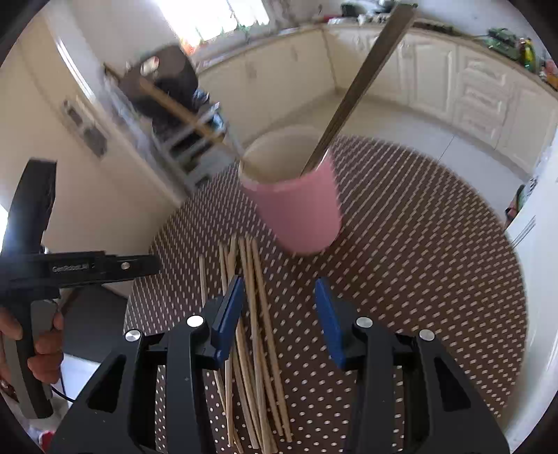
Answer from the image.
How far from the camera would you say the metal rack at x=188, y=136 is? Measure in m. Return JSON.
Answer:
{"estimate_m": 0.768}
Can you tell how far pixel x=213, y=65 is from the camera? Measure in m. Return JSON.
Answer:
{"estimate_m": 1.092}
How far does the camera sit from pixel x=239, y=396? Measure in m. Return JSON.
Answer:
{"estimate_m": 0.170}
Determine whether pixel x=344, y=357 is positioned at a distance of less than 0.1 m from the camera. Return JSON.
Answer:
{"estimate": true}
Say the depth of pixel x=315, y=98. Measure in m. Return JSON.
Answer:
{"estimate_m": 1.738}
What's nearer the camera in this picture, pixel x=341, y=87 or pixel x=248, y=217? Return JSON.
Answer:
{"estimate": "pixel x=248, y=217"}
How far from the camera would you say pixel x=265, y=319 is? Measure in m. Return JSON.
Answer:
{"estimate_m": 0.211}
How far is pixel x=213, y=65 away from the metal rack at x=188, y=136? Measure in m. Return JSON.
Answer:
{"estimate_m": 0.781}
